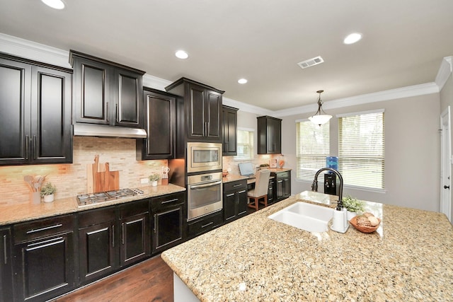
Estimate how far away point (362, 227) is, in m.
1.240
